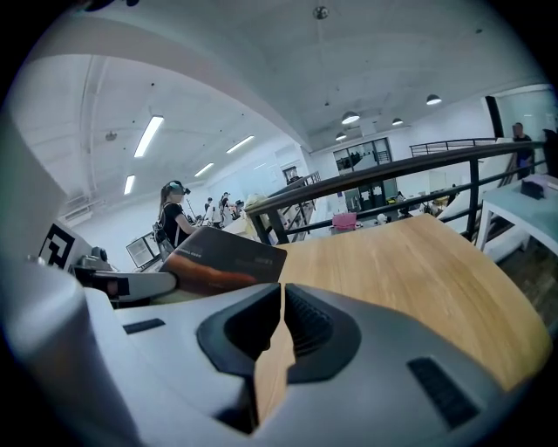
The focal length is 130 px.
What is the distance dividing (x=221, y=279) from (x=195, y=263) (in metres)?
0.043

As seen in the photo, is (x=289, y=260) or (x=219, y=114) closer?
(x=289, y=260)

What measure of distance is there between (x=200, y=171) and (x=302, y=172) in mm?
4701

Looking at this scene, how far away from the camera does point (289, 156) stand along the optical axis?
198.16 inches

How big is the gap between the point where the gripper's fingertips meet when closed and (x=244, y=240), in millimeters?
115

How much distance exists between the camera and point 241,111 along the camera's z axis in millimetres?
3333

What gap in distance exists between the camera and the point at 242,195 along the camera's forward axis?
18.874 feet

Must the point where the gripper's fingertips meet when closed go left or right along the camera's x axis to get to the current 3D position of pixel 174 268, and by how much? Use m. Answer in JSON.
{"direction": "left", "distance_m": 0.140}

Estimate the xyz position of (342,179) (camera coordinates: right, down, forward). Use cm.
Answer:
(30.3, -20.4, 61.9)

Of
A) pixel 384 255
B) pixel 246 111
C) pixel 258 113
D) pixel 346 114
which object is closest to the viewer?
pixel 384 255

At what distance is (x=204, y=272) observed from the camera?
0.523ft

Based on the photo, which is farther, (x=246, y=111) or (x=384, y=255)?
(x=246, y=111)

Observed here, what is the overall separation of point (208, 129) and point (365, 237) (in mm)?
5168

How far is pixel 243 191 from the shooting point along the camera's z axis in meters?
5.707

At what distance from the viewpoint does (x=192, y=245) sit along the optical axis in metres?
0.168

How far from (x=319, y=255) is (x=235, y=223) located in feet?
5.112

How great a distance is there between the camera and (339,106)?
3.480 metres

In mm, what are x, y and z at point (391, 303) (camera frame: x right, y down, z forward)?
(262, 204, 230)

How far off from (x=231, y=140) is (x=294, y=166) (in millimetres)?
2788

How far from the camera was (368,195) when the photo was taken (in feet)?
20.067

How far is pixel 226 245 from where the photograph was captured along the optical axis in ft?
0.623

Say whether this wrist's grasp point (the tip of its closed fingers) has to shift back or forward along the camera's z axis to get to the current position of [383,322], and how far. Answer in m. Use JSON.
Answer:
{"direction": "back", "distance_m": 0.063}

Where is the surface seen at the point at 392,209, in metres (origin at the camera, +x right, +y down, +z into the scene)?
(0.614, -0.057, 0.604)

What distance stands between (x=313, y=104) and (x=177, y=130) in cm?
416.9

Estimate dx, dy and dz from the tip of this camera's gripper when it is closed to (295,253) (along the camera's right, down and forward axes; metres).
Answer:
(0.067, 0.112, 0.510)

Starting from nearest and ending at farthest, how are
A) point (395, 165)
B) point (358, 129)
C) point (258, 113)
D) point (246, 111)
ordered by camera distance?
point (395, 165)
point (258, 113)
point (246, 111)
point (358, 129)

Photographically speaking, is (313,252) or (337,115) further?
(337,115)
